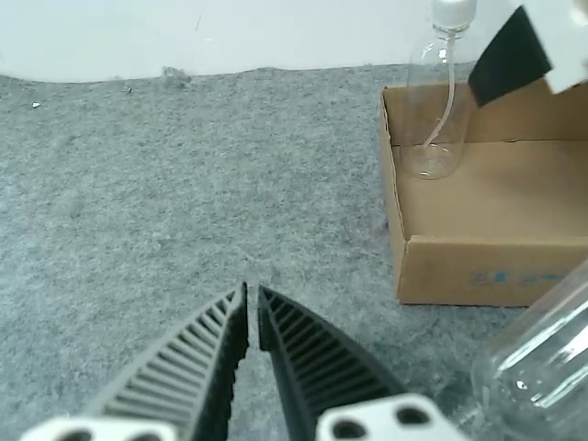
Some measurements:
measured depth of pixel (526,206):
0.325 metres
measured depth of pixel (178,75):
0.560 metres
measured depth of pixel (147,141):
0.431 metres
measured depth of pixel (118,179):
0.397 metres
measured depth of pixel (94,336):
0.286 metres
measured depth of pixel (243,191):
0.366 metres
